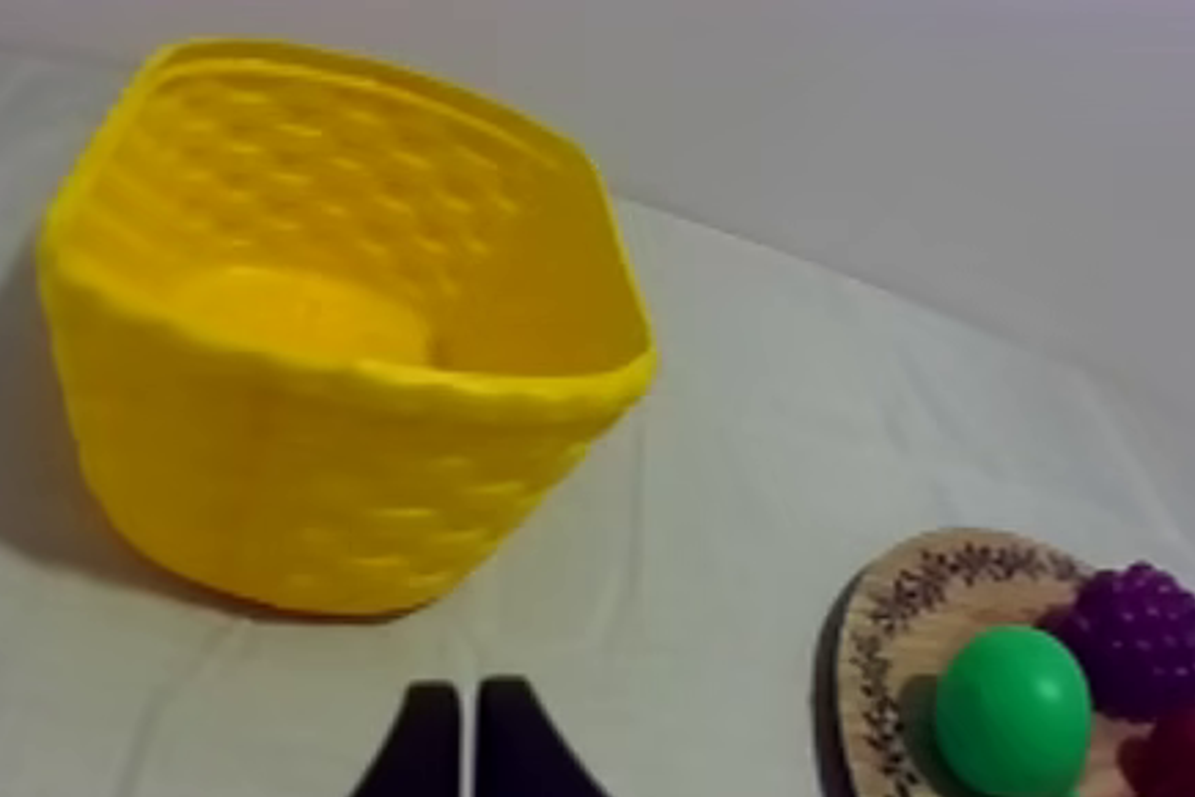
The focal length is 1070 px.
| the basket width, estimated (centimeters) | 18 |
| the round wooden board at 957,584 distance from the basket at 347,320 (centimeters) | 32 |
